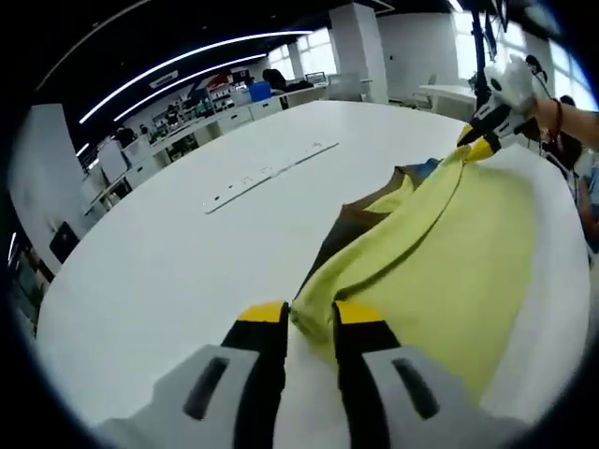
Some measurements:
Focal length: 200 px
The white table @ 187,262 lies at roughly 0.22 meters from the camera.
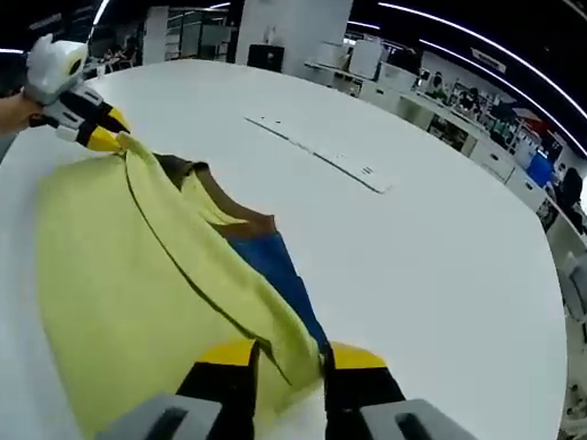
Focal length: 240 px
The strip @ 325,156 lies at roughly 0.36 meters from the camera.
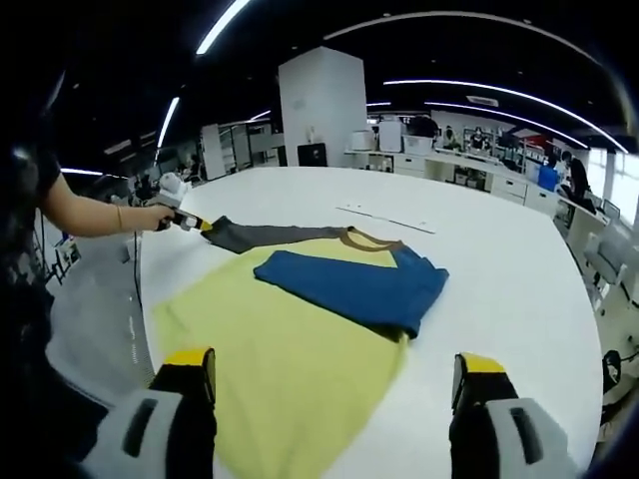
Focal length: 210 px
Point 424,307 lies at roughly 0.25 meters from the camera.
